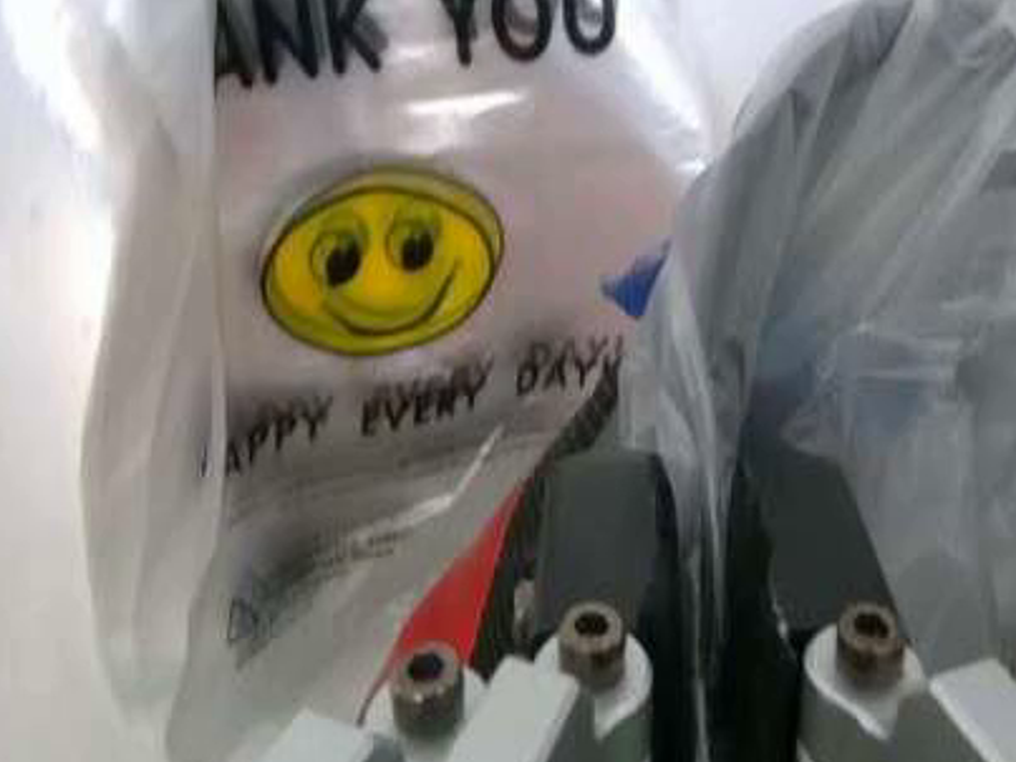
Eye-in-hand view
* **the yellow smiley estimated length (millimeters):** 107
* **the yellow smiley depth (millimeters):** 391
